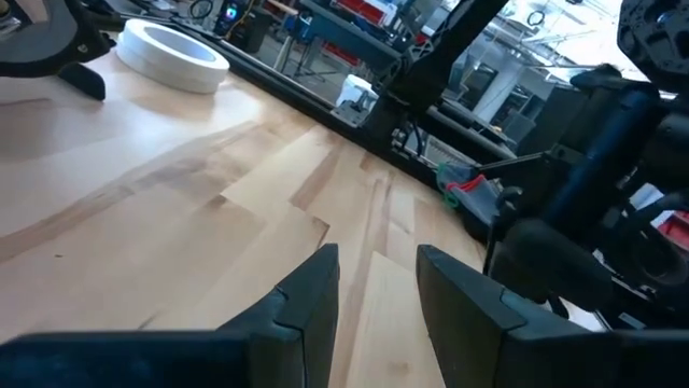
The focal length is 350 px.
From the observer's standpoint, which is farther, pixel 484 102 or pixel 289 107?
pixel 484 102

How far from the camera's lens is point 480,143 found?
97.1 cm

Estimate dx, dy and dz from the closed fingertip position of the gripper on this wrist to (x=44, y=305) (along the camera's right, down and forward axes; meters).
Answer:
(-0.133, 0.025, 0.031)

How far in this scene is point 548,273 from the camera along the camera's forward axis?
22.0cm

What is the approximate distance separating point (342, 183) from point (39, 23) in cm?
28.7

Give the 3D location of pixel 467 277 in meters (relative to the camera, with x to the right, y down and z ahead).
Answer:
(0.028, 0.018, 0.080)

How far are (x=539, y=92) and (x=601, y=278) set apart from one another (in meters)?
4.855

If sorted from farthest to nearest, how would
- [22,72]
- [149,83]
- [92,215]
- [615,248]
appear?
[149,83]
[615,248]
[92,215]
[22,72]

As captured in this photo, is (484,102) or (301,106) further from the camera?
(484,102)

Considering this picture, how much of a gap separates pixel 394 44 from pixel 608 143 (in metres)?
0.827

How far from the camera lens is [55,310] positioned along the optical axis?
0.140 m

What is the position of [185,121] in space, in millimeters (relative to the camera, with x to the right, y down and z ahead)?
(-158, -74, 338)

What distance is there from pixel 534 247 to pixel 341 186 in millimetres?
214

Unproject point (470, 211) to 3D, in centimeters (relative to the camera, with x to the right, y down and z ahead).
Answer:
(17.2, 2.0, 48.6)

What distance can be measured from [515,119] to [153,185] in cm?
487.9

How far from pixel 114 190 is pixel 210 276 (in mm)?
85

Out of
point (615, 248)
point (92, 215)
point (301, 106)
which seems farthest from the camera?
point (301, 106)

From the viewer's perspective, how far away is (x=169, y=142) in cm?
29.0

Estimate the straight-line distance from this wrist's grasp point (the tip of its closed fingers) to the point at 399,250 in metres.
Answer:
0.230

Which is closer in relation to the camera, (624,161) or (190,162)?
(624,161)

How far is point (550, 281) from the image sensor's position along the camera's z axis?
22.0cm

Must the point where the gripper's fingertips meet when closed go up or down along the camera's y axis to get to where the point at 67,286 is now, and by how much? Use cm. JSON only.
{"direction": "down", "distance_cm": 2.0}

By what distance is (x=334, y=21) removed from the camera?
3.126ft

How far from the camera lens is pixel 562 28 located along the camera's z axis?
4060 mm

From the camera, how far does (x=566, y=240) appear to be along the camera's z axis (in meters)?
0.238

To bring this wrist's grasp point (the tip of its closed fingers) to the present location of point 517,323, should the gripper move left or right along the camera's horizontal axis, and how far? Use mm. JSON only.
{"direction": "right", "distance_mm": 19}

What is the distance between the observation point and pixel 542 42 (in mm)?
4165
